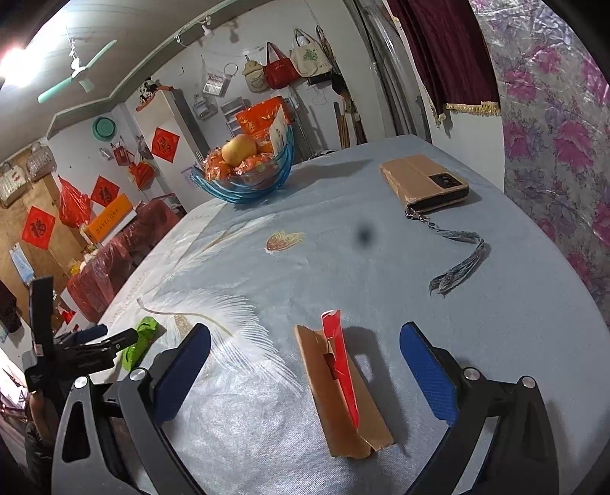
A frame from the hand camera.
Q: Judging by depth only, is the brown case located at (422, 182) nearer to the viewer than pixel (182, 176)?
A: yes
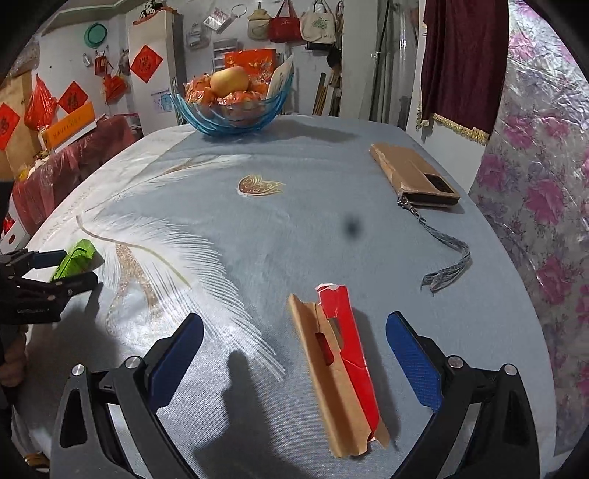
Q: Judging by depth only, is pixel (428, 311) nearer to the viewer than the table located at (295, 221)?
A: yes
